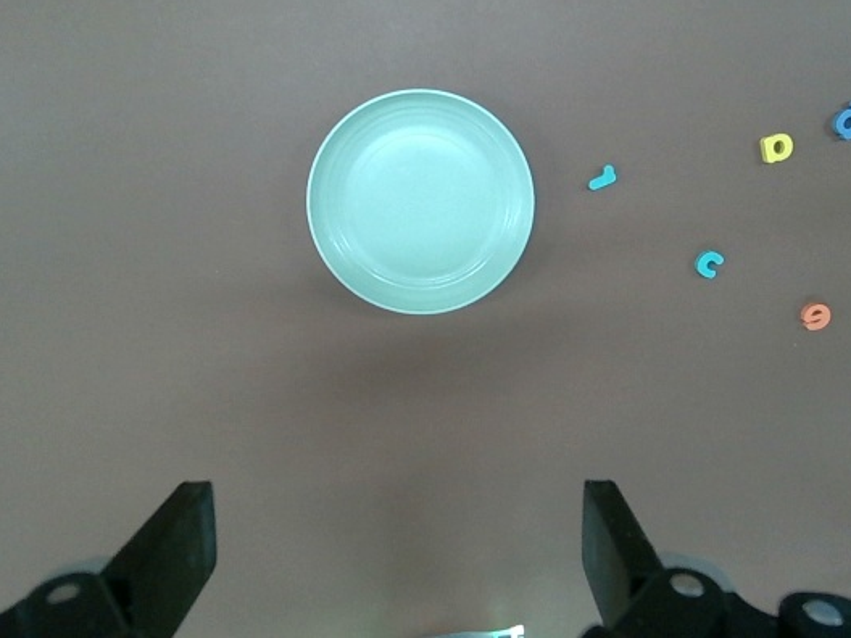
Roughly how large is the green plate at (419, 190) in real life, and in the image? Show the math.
Actual size ≈ 19.6 cm
Edges: (308, 201), (534, 201)
Size in the image = 534 − 308 = 226 px
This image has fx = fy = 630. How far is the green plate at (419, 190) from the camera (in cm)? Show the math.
Distance = focal length × actual size ÷ size in the image = 630 × 19.6 ÷ 226 = 54.6 cm
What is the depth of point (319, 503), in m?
0.631
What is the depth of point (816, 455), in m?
0.634
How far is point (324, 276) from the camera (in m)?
0.580
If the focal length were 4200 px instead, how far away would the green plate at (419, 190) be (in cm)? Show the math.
Distance = focal length × actual size ÷ size in the image = 4200 × 19.6 ÷ 226 = 364.2 cm
